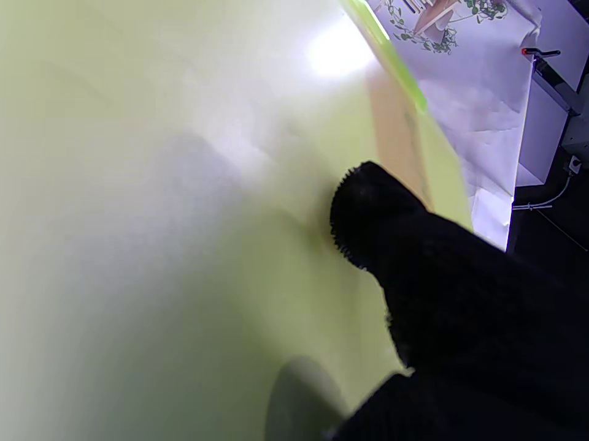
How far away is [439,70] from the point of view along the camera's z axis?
912 mm

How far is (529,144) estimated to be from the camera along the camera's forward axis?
188.2 centimetres

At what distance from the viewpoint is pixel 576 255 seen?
197.6cm

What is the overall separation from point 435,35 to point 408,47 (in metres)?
0.13

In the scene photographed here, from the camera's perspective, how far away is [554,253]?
2.00 m

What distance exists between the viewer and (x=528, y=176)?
1.93 m

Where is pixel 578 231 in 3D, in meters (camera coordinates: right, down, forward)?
(1.601, 0.061, 1.984)

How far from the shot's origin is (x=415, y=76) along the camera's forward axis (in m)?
0.86

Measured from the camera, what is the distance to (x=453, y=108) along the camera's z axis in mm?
886

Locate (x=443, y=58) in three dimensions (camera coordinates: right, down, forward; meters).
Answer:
(0.402, -0.439, 0.936)

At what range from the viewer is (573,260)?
1981 mm

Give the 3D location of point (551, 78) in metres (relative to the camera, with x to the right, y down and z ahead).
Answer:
(1.370, -0.760, 1.876)

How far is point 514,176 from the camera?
93.9 cm

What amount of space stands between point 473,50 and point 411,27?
21.6 centimetres

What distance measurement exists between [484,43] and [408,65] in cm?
34.1
